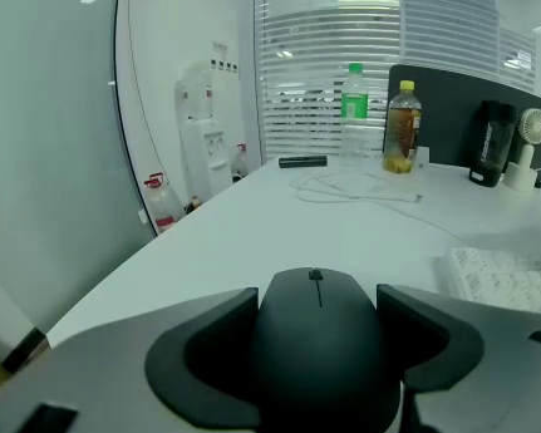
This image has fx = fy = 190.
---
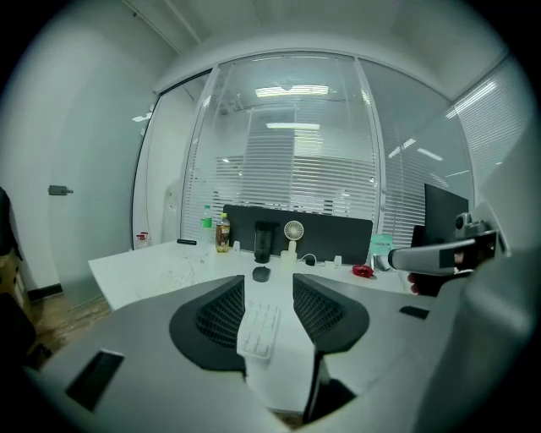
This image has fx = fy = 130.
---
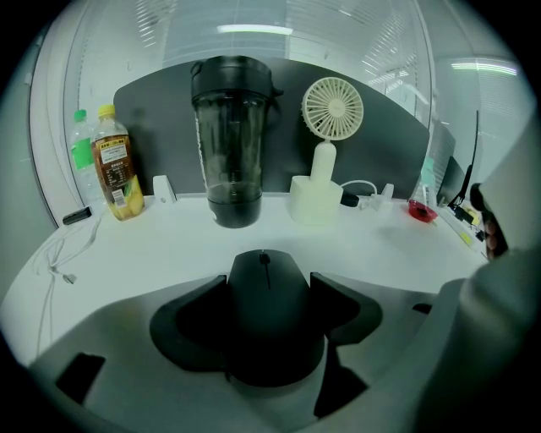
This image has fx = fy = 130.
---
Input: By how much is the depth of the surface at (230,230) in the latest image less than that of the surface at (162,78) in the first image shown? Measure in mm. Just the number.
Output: 1092
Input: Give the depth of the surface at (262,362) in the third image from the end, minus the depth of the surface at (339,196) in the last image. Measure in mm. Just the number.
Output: -108
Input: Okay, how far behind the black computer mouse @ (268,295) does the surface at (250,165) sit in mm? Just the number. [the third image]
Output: 46
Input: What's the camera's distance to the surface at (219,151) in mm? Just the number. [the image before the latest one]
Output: 781
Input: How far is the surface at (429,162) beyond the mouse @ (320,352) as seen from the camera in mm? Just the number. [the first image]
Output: 295
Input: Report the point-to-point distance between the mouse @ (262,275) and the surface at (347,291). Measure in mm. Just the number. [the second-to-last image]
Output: 407
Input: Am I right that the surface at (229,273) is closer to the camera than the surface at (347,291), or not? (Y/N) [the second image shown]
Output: N.
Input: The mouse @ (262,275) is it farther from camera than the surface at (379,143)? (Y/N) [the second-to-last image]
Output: N.
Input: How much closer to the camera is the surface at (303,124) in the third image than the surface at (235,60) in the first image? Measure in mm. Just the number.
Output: 1734
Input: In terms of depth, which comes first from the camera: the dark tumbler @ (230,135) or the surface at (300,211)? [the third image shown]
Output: dark tumbler @ (230,135)
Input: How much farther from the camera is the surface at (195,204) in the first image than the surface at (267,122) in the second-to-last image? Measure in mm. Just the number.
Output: 1124
